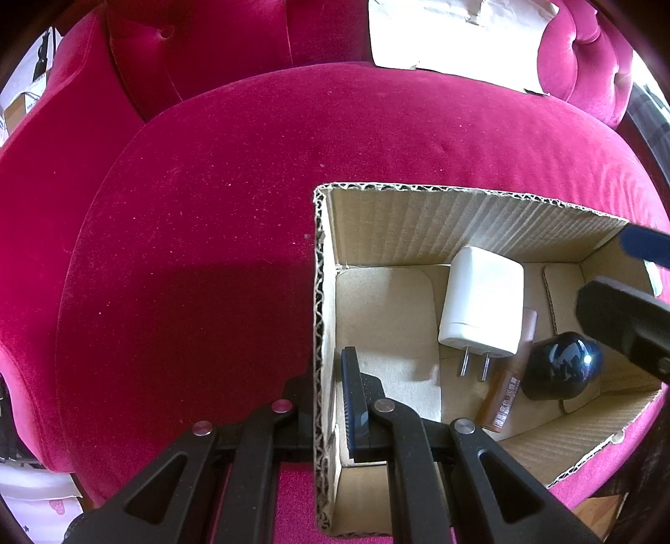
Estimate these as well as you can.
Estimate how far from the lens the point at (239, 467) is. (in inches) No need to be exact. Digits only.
2
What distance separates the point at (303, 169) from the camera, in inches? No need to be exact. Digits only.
7
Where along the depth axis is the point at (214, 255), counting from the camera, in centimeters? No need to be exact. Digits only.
16
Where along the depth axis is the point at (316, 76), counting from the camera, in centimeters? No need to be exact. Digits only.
23
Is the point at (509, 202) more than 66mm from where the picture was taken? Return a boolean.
true
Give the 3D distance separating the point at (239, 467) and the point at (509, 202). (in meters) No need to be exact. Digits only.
0.14
